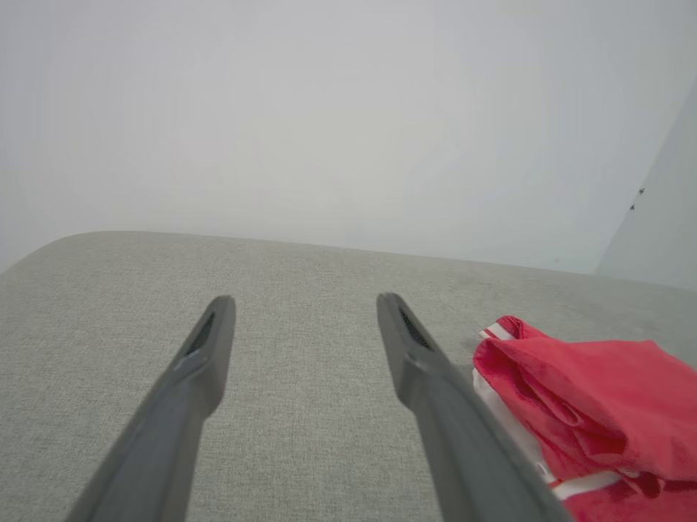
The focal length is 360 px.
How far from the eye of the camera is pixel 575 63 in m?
0.56

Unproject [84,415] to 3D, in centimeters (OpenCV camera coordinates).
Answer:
(-17.2, 10.2, 21.3)

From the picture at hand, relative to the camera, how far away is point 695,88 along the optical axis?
1.947ft

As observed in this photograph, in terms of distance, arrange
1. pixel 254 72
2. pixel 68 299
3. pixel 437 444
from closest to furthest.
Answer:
1. pixel 437 444
2. pixel 68 299
3. pixel 254 72

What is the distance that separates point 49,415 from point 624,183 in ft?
2.85

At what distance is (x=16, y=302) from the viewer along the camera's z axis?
29.8 cm

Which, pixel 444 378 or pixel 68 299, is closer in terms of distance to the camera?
pixel 444 378

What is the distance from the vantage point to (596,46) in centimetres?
55.2

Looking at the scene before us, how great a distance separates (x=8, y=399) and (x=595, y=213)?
869mm

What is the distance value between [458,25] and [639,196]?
1.570 feet

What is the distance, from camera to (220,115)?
53.0cm

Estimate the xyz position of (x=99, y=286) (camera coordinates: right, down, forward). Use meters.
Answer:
(-0.247, 0.026, 0.328)

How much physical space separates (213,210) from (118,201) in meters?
0.16

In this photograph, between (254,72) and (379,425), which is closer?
(379,425)

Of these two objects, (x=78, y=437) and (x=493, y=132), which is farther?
(x=493, y=132)

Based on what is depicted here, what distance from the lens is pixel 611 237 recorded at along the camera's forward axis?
0.74m

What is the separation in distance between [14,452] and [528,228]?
2.519 feet

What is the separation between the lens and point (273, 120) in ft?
1.79

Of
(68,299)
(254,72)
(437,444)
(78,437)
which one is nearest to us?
(437,444)

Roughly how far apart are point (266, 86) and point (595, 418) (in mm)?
537

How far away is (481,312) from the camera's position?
1.223 ft

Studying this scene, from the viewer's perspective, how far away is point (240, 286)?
13.71 inches

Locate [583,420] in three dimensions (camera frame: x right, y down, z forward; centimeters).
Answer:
(13.0, 8.8, 20.9)
